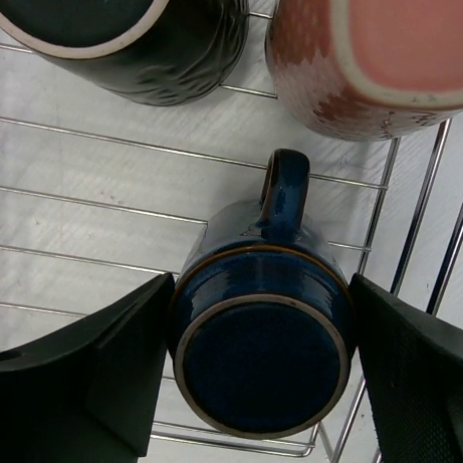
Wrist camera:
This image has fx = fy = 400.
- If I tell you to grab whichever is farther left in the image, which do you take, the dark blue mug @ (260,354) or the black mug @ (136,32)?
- the black mug
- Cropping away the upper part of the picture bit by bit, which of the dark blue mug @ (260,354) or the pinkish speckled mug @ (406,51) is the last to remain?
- the dark blue mug
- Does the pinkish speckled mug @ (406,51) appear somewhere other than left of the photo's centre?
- yes
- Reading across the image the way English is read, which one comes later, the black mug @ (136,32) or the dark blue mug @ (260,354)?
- the dark blue mug
